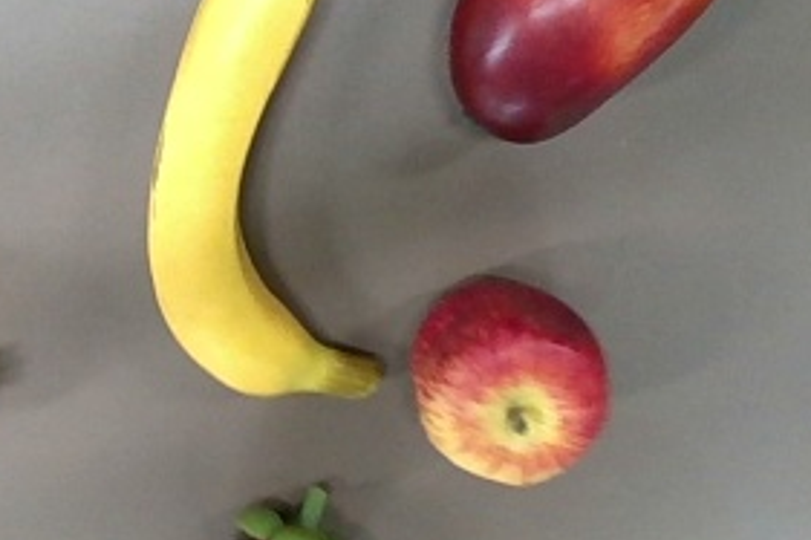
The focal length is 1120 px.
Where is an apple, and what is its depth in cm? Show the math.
Location: (506, 379)
Opposite edges: (415, 336), (601, 429)
Apparent size = √((601 − 415)² + (429 − 336)²) = 208 px
Physical size ≈ 7.4 cm
Depth = focal length × physical size / apparent size = 1120 × 7.4 / 208 = 39.8 cm
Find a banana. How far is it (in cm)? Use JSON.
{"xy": [226, 163], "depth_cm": 38.8}
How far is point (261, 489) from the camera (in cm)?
47.9
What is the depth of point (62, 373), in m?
0.457
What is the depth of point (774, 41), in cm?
40.4
